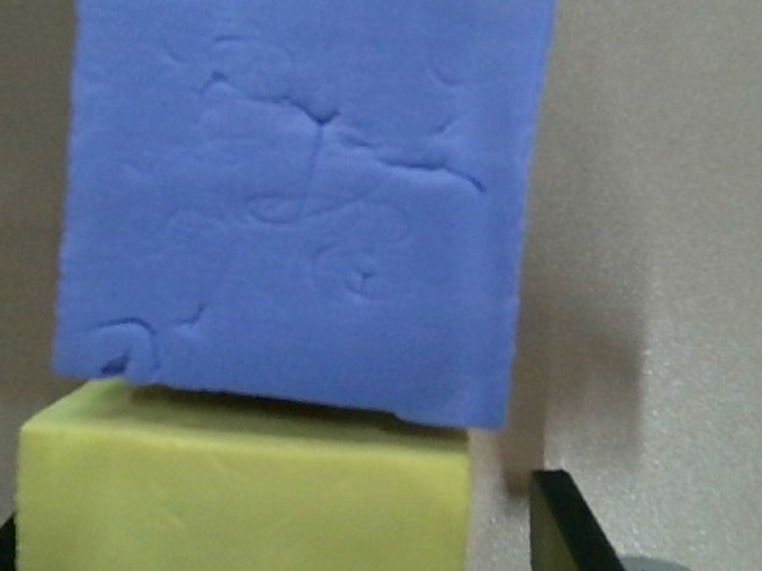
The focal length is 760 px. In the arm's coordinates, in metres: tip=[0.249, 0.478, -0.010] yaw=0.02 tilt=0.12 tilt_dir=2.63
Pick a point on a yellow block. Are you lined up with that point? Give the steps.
Yellow block: pixel (205, 534)
Going straight down, the gripper lands at: (309, 482)
Error right in the picture: about -0.004 m
Error up in the picture: about 0.019 m (measured in the arm's xy plane; from this camera angle, the point appears below the landing spot)
Picture right, in the arm's axes = (cos(yaw), sin(yaw)) = (cos(0.02), sin(0.02)) = (1.000, 0.020)
Picture up, in the arm's axes = (-sin(yaw), cos(yaw)) = (-0.020, 1.000)
Move = error right * picture right + error up * picture up = -0.004 * (1.000, 0.020) + 0.019 * (-0.020, 1.000) = (-0.004, 0.019) m
New position = tip + move = (0.249, 0.478) + (-0.004, 0.019) = (0.245, 0.497) m
Distance to move = sqrt((-0.004)^2 + 0.019^2) = 0.019 m
Lined up (within 0.02 m)? 0.019 < 0.02, so yes
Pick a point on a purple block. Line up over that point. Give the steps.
Purple block: pixel (301, 141)
Going straight down, the gripper lands at: (309, 482)
Error right in the picture: about 0.011 m
Error up in the picture: about 0.072 m
Picture right, in the arm's axes = (cos(yaw), sin(yaw)) = (cos(0.02), sin(0.02)) = (1.000, 0.020)
Picture up, in the arm's axes = (-sin(yaw), cos(yaw)) = (-0.020, 1.000)
Move = error right * picture right + error up * picture up = 0.011 * (1.000, 0.020) + 0.072 * (-0.020, 1.000) = (0.010, 0.072) m
New position = tip + move = (0.249, 0.478) + (0.010, 0.072) = (0.259, 0.550) m
Distance to move = sqrt(0.010^2 + 0.072^2) = 0.073 m
Already lined up (within 0.02 m)? 0.073 >= 0.02, so no
